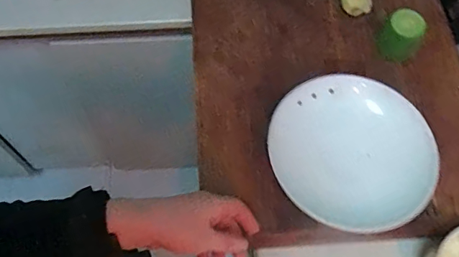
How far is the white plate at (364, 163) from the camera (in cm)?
53.6
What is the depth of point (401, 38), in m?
0.60
